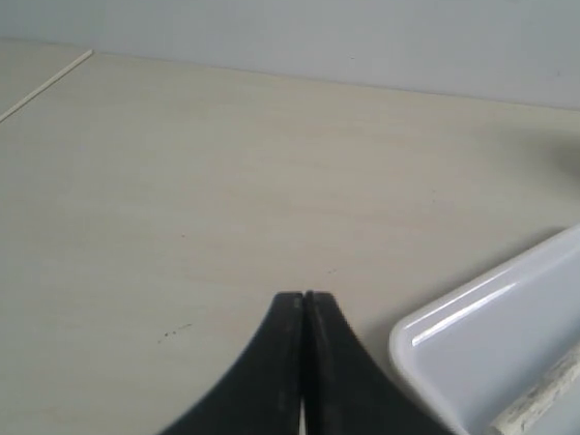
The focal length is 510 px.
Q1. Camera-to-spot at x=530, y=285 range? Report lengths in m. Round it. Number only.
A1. 0.38

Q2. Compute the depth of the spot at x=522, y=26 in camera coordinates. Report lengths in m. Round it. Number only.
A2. 0.59

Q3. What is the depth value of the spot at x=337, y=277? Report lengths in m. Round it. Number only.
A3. 0.38

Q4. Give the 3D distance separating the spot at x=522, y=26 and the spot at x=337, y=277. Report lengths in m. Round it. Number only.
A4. 0.42

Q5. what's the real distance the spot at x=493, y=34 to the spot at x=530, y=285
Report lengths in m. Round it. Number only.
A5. 0.35

